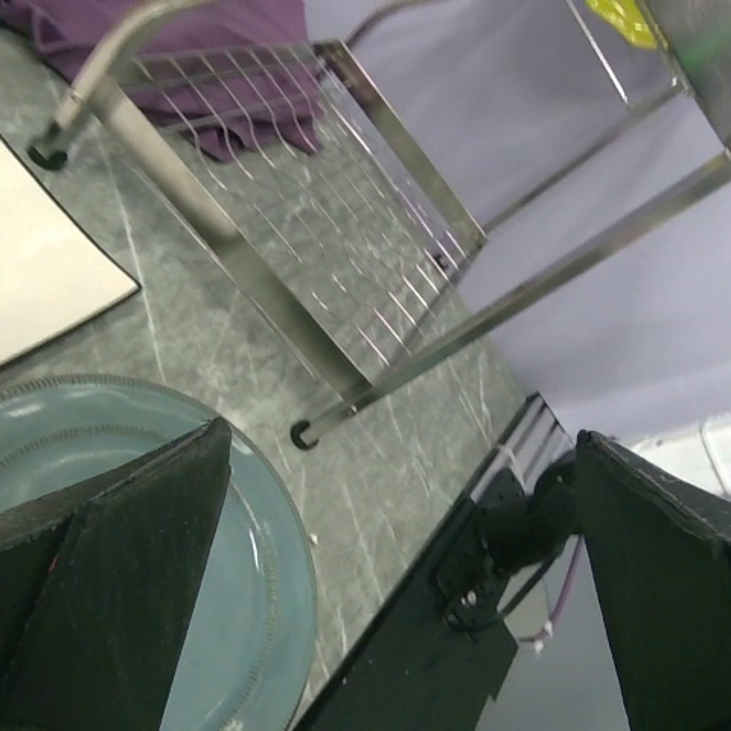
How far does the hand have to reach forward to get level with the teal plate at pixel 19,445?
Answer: About 6.6 cm, forward only.
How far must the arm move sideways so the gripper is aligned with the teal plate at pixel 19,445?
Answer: Close to 18.7 cm to the left.
